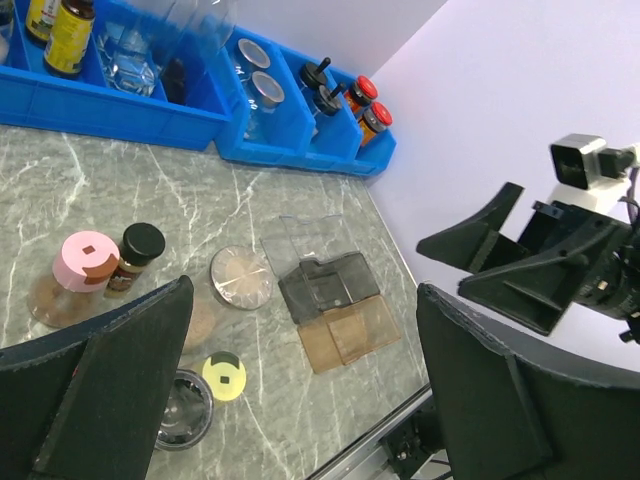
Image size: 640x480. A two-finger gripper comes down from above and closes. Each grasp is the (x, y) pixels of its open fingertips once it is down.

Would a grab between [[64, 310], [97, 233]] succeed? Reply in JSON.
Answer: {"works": true}

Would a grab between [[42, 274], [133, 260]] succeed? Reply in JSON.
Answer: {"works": false, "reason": "blocked"}

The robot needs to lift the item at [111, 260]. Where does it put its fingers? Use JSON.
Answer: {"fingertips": [[26, 256], [128, 282]]}

